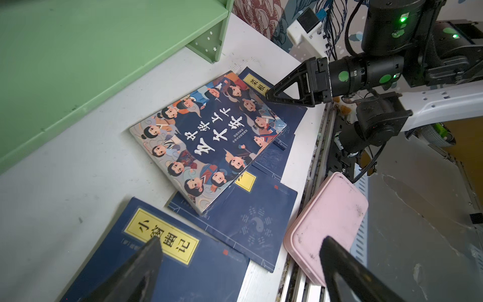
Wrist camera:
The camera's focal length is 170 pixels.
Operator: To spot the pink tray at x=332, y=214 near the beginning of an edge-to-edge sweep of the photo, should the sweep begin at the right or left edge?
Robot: right
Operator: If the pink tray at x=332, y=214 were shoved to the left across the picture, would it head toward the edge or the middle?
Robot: the middle
